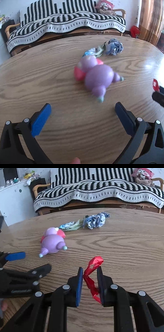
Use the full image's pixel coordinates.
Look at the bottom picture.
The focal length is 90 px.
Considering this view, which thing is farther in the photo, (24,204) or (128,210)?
(24,204)

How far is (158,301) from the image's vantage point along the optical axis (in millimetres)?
85

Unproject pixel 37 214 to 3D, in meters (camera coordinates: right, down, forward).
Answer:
(-0.945, -0.734, 1.651)

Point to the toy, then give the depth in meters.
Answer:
[52,241], 0.175 meters

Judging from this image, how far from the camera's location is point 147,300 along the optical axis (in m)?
0.05

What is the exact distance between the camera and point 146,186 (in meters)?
0.60

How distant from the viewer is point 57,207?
0.95 meters

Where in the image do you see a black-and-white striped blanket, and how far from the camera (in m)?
(98,188), 0.743 m

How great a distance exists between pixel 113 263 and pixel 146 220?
20.8 cm

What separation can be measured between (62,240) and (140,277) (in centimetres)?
16.5

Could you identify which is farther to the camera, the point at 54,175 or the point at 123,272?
the point at 54,175

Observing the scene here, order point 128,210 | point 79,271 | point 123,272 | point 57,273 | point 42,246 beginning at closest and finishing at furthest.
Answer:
point 79,271, point 123,272, point 57,273, point 42,246, point 128,210

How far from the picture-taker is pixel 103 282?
7.8 centimetres

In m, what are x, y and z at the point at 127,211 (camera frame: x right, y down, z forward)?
(0.166, -0.143, 0.284)

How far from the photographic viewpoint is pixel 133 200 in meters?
0.72

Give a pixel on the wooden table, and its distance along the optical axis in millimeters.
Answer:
[134,247], 169 millimeters

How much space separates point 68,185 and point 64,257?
3.591 feet

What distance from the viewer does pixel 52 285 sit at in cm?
14.6

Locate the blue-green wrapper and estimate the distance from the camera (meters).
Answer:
(70,225), 0.239 meters

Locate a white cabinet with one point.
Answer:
[11,201]

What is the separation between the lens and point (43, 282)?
0.500 feet

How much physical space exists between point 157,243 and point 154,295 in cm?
13.0

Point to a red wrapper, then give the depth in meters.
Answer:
[92, 269], 0.113 meters
